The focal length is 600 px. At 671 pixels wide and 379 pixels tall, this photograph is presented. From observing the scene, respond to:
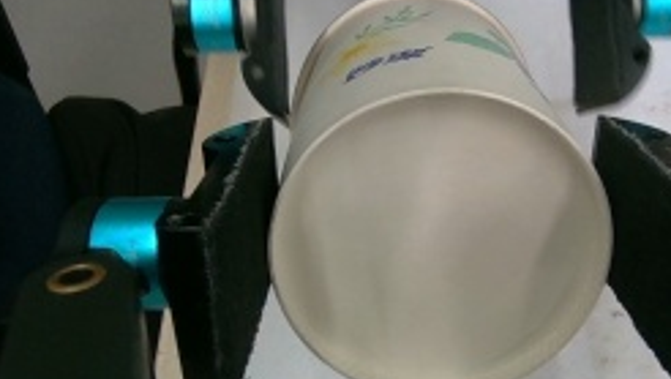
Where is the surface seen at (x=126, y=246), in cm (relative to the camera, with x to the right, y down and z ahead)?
(-2.4, 0.7, 7.2)

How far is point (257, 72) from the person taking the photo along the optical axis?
0.468ft

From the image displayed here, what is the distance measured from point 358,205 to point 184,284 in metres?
0.026

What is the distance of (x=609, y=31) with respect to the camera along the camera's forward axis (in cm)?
13.3

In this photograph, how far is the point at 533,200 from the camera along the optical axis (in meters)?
0.082

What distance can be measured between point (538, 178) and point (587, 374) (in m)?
0.150

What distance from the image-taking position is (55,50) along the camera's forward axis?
45.05 inches

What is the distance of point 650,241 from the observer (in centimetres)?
7.9

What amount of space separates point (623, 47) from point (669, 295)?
76 mm

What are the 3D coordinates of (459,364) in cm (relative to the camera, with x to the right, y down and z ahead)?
(2.0, 2.8, 9.4)

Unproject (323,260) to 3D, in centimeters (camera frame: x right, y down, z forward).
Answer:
(-0.2, 1.1, 8.9)

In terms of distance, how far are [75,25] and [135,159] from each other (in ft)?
3.053

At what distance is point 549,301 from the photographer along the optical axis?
3.47 inches

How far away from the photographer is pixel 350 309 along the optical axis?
0.092m

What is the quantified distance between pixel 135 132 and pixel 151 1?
0.914 m

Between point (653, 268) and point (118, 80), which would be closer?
point (653, 268)

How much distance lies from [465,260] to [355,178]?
0.068 ft

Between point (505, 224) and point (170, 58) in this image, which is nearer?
point (505, 224)

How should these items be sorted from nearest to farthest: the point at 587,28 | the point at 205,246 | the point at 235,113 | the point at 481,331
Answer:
the point at 205,246, the point at 481,331, the point at 587,28, the point at 235,113

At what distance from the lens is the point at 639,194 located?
8.1 centimetres

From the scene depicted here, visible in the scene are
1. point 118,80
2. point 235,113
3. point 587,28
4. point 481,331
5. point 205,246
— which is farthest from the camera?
point 118,80

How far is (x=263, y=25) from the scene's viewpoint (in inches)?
5.51

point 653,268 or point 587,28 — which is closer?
point 653,268
